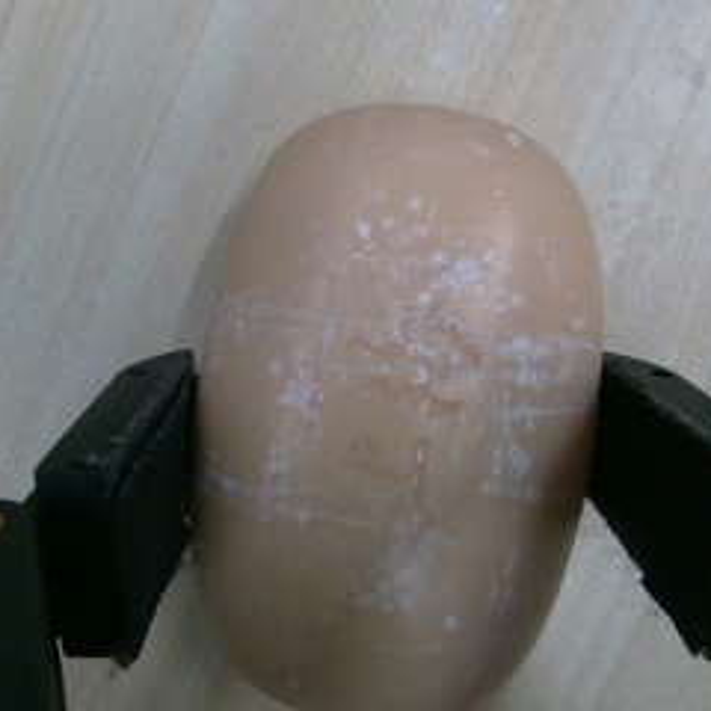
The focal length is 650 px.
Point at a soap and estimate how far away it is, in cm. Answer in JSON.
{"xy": [404, 401], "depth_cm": 7.3}
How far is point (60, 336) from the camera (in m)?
0.112
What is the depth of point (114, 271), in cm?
11.2
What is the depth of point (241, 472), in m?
0.077
